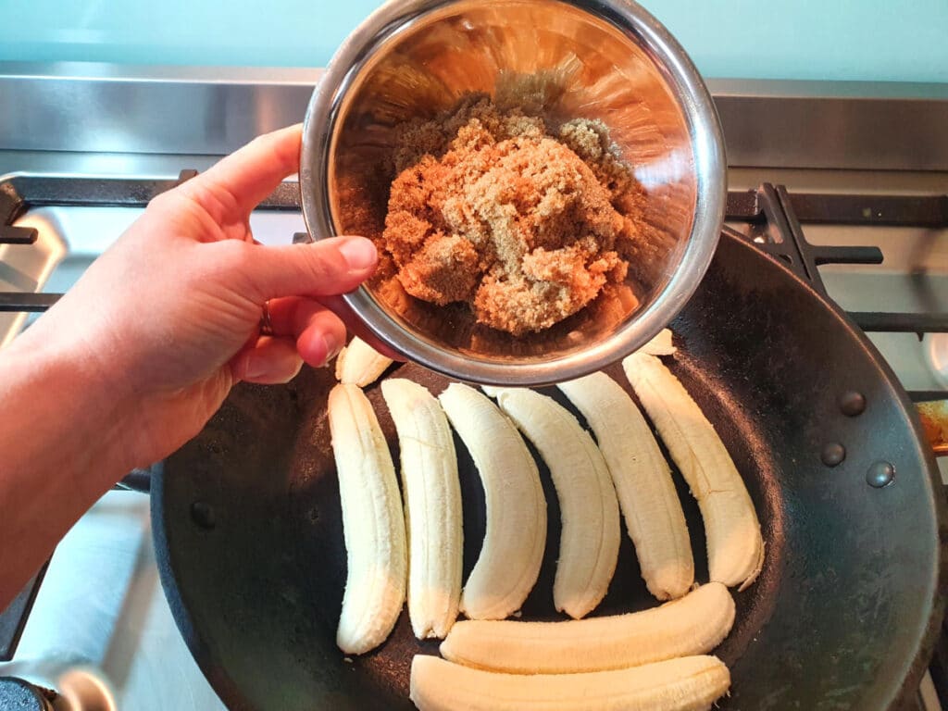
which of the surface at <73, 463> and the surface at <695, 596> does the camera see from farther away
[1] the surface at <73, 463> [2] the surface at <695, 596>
2

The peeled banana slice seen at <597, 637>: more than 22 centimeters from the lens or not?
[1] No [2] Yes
2

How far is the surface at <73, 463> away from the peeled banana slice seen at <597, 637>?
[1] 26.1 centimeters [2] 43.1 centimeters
1

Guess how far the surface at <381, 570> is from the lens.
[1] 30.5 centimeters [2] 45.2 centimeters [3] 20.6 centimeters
2

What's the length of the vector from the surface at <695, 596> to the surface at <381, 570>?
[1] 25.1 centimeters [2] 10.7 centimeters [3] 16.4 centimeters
3

